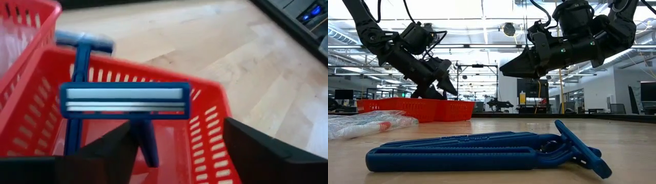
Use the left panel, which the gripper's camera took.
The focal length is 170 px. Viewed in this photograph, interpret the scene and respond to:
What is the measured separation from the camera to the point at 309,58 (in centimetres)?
43.9

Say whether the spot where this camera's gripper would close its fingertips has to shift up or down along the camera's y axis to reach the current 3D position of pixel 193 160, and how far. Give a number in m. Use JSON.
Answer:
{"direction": "down", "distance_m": 0.047}

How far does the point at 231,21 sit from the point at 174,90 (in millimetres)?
379

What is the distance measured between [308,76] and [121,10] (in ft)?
1.396

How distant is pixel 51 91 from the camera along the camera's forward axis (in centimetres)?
12.5

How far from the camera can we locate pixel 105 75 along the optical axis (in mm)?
135

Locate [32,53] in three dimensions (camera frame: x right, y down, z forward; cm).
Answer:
(-8.7, -2.6, 10.8)

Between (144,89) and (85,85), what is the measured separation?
0.089 feet

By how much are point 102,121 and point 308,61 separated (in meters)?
0.520

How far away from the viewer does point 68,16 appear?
21.0 centimetres

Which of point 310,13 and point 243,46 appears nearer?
point 243,46

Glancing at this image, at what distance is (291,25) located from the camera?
1.551ft

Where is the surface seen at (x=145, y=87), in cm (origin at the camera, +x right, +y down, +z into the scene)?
(-0.9, -0.3, 7.6)

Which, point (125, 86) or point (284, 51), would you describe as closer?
point (125, 86)

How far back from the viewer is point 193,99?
0.168m

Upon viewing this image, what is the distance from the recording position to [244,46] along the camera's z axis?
1.116ft

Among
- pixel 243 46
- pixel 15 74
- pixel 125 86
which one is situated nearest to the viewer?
pixel 125 86

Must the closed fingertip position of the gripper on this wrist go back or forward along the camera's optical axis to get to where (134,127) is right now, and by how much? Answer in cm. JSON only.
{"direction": "back", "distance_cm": 2.4}

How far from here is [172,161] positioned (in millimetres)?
160

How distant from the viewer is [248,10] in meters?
0.459

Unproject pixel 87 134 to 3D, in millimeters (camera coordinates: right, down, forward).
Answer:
(-68, 37, 145)

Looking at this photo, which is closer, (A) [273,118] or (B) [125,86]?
(B) [125,86]

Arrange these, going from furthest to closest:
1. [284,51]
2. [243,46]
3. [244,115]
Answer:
[284,51] > [243,46] > [244,115]

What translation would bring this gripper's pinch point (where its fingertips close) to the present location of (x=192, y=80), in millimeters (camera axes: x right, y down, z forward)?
(14, -31, 39)

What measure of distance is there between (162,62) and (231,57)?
144mm

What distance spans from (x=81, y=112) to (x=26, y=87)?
0.048 meters

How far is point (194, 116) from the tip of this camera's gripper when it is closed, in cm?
7.2
